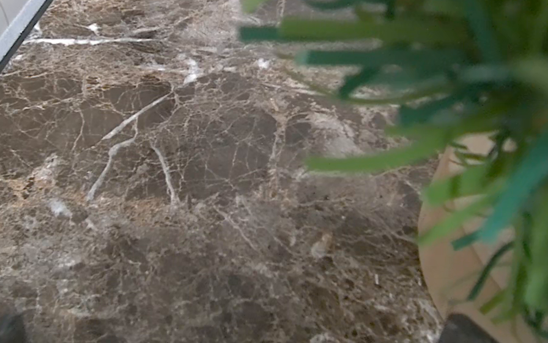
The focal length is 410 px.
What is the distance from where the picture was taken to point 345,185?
0.656ft

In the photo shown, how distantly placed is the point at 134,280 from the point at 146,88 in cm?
10.6

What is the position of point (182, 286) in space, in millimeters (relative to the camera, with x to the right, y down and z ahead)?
(-40, 44, 180)

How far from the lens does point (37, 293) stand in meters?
0.179

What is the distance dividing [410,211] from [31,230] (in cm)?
17.7

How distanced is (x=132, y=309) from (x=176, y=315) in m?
0.019

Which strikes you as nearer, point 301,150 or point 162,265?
point 162,265

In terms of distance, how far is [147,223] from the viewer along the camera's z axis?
0.193 meters

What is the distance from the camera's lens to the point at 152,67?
0.243m

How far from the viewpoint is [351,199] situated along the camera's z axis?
0.644 feet

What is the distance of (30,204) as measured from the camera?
0.199 m

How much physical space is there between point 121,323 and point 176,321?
0.90 inches

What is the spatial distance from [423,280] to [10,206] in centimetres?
19.4

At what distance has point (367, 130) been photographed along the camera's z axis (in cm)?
21.4

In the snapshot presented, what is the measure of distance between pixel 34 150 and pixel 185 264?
0.361ft

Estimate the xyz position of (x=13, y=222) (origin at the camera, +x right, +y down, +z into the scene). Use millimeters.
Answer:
(-129, 23, 195)

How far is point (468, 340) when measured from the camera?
95 mm

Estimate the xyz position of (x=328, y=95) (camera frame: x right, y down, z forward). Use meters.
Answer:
(0.029, -0.040, 0.226)

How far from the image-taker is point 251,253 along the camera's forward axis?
0.608 feet

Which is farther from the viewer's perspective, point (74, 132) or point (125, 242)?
point (74, 132)
